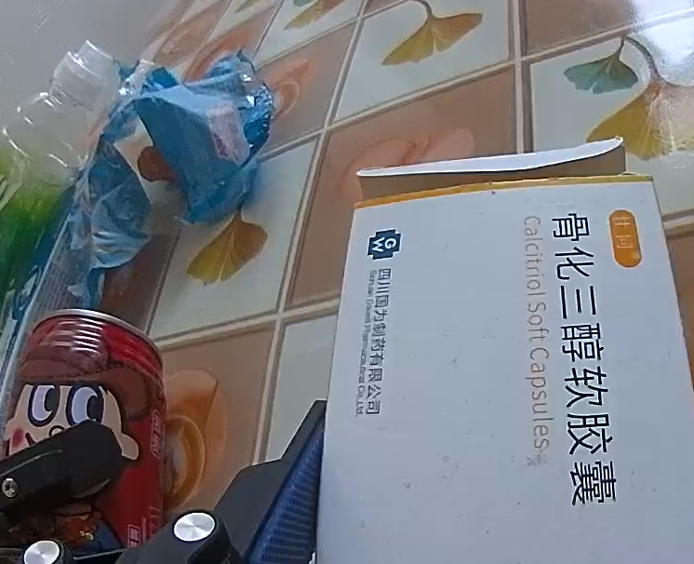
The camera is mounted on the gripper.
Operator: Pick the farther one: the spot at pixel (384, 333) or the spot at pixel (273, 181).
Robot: the spot at pixel (273, 181)
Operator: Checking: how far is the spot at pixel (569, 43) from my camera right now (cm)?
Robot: 20.4 cm
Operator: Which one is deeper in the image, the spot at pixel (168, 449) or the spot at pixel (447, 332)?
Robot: the spot at pixel (168, 449)
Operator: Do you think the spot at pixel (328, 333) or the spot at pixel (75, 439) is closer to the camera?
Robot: the spot at pixel (75, 439)
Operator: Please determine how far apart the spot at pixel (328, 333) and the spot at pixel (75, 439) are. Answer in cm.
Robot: 9.5 cm
